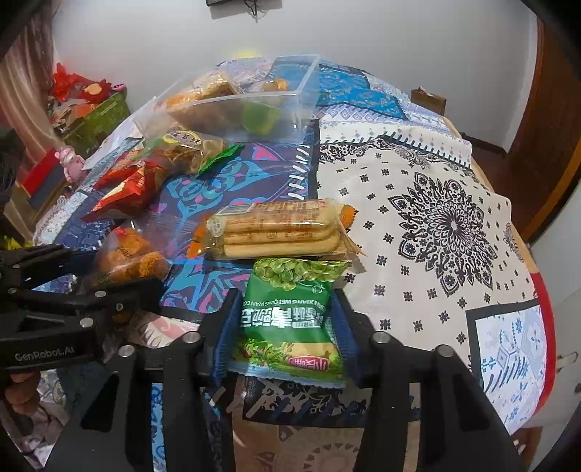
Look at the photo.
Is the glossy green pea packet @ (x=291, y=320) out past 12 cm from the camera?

no

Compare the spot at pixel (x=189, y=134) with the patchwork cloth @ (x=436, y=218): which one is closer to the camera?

The patchwork cloth @ (x=436, y=218) sits closer.

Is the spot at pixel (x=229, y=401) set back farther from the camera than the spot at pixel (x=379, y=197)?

no

